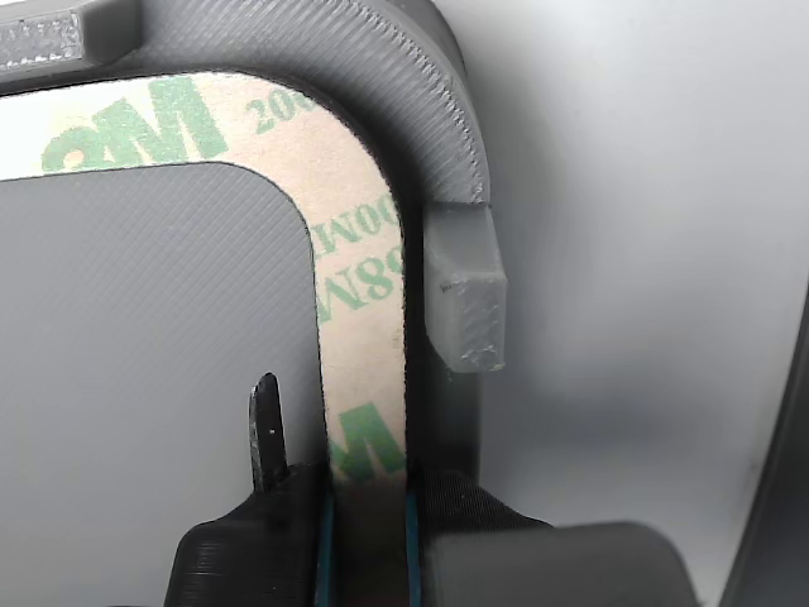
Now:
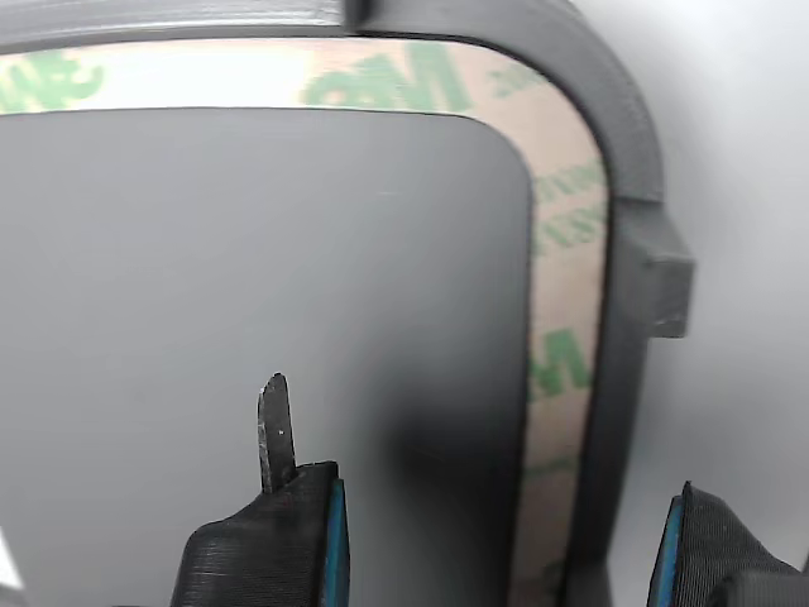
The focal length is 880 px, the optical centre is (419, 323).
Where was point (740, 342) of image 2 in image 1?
[629, 337]
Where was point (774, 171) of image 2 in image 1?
[647, 143]
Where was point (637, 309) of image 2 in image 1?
[440, 340]
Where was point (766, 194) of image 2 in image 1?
[641, 170]
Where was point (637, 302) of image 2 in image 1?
[438, 333]
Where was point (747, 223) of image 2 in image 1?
[621, 205]
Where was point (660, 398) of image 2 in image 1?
[545, 406]
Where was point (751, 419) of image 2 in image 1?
[654, 418]
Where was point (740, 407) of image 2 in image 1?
[639, 407]
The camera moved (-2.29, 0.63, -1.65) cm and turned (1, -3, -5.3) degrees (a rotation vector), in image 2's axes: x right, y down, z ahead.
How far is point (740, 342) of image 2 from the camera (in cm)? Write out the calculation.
Same point in image 1: (629, 337)
Lens distortion: too large to triangulate
Estimated depth ≈ 19.6 cm
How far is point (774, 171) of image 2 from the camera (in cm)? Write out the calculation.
Same point in image 1: (647, 143)
Lens distortion: too large to triangulate
Estimated depth ≈ 17.4 cm
